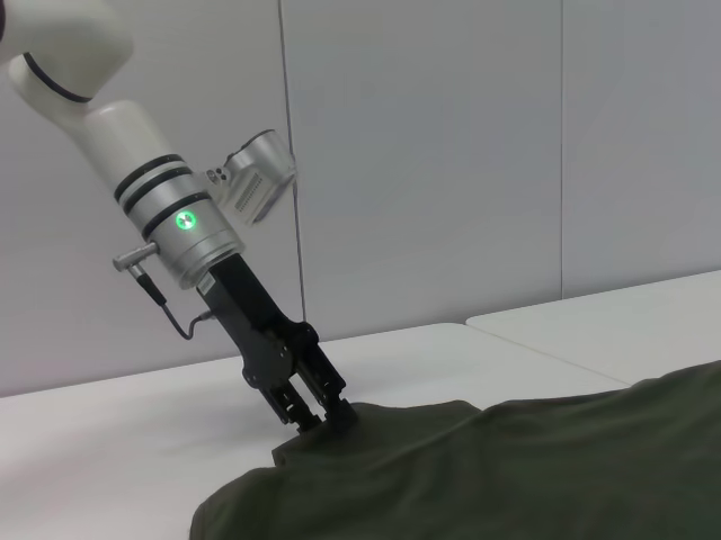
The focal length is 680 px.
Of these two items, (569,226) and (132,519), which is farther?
(569,226)

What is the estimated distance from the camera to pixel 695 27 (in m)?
1.025

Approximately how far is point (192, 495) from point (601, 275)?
29.70 inches

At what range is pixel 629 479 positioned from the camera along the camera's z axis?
0.444 meters

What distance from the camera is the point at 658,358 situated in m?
0.709

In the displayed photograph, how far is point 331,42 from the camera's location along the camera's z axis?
811 millimetres

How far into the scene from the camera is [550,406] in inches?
22.37

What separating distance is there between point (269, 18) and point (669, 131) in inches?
24.89

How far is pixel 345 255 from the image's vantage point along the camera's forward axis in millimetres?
864

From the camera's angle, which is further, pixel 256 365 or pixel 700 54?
pixel 700 54

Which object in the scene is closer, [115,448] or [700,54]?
[115,448]

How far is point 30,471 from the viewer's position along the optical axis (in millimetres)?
534

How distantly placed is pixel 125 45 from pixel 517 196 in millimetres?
599

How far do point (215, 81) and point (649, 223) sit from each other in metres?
0.687

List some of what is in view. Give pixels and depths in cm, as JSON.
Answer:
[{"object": "grey wall", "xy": [451, 147], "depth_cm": 90.1}]

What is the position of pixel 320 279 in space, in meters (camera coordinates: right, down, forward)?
(-0.058, 0.009, 0.855)

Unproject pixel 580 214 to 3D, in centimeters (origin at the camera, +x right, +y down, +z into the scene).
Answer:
(31.4, -8.6, 100.7)

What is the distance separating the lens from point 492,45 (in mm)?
900
